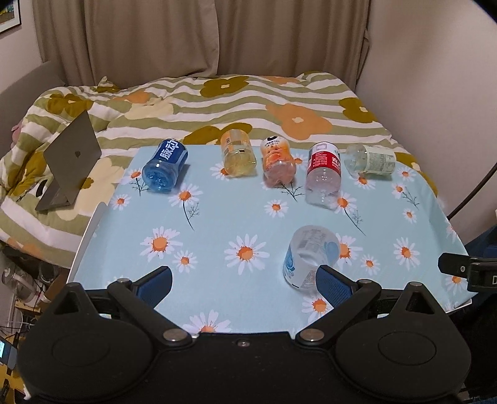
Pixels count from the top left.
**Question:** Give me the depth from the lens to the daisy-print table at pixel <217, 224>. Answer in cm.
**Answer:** Approx. 37.0 cm.

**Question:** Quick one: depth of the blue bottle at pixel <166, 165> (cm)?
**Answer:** Approx. 37.4 cm.

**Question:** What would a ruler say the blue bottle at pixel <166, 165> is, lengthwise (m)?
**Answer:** Approx. 0.105 m.

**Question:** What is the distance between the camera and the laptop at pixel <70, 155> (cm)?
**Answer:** Approx. 58.3 cm.

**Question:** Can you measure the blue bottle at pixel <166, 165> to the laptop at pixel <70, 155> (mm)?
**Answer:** Approx. 495 mm.

